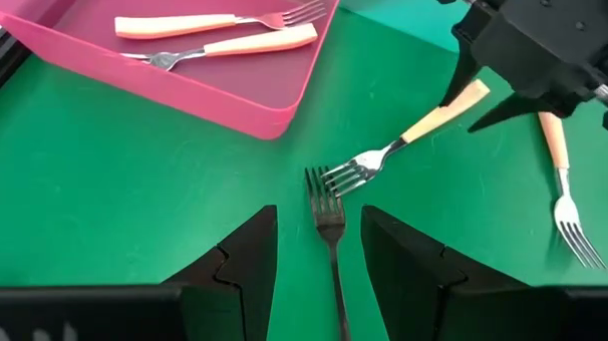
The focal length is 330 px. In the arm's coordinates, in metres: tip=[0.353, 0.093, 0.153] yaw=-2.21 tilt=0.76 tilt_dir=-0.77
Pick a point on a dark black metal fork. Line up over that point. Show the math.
Dark black metal fork: at (328, 210)
Going straight down, the gripper lands at: (280, 267)
Offset right in the image ≈ 0.039 m
Offset up in the image ≈ 0.045 m
Image right, in the arm's axes = (cos(yaw), sin(yaw)) = (cos(-2.21), sin(-2.21)) = (-0.597, -0.803)
Image up, in the arm's axes = (-sin(yaw), cos(yaw)) = (0.803, -0.597)
Move = offset right * image right + offset up * image up = 0.039 * (-0.597, -0.803) + 0.045 * (0.803, -0.597) = (0.013, -0.058) m
Target = tip + move = (0.353, 0.093) + (0.013, -0.058) = (0.366, 0.035) m
Length of the move = sqrt(0.013^2 + (-0.058)^2) = 0.059 m
Lined up before the move (within 0.02 m)? 0.059 >= 0.02, so no
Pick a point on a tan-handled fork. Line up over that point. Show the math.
Tan-handled fork: at (357, 172)
Going straight down, the gripper lands at: (280, 267)
Offset right in the image ≈ 0.067 m
Offset up in the image ≈ 0.081 m
Image right, in the arm's axes = (cos(yaw), sin(yaw)) = (cos(-2.21), sin(-2.21)) = (-0.597, -0.803)
Image up, in the arm's axes = (-sin(yaw), cos(yaw)) = (0.803, -0.597)
Move = offset right * image right + offset up * image up = 0.067 * (-0.597, -0.803) + 0.081 * (0.803, -0.597) = (0.025, -0.102) m
Target = tip + move = (0.353, 0.093) + (0.025, -0.102) = (0.378, -0.009) m
Length of the move = sqrt(0.025^2 + (-0.102)^2) = 0.105 m
Lined up before the move (within 0.02 m)? 0.105 >= 0.02, so no
